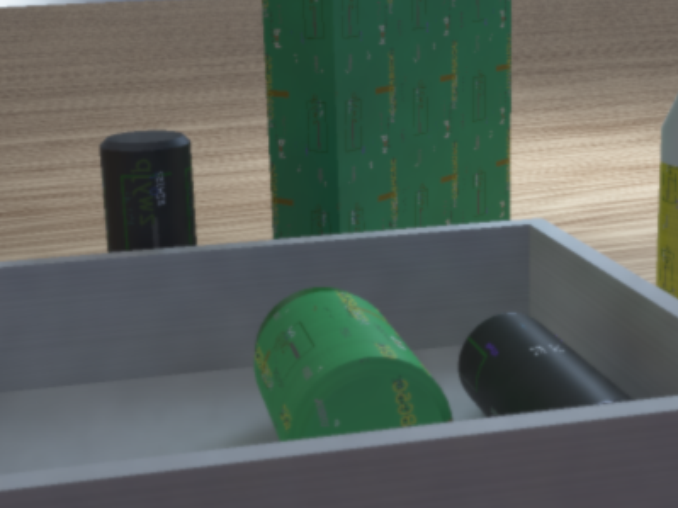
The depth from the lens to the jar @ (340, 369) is 50 cm.
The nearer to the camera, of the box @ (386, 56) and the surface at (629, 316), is the surface at (629, 316).
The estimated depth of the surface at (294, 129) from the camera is 76 cm.
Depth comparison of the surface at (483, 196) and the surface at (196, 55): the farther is the surface at (196, 55).
